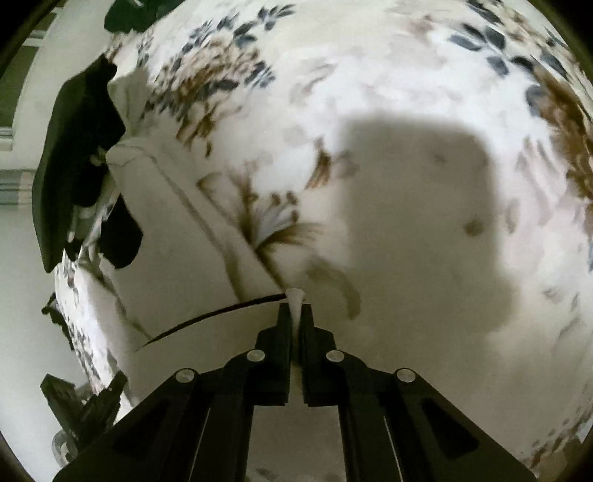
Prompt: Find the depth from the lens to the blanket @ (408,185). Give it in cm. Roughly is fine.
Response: ~11cm

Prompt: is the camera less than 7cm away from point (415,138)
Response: nope

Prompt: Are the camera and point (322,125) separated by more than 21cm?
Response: nope

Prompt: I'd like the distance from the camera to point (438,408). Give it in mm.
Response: ~48mm

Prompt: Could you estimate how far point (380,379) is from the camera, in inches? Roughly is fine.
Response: ~3in

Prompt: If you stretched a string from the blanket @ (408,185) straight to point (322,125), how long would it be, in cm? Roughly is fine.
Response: ~6cm

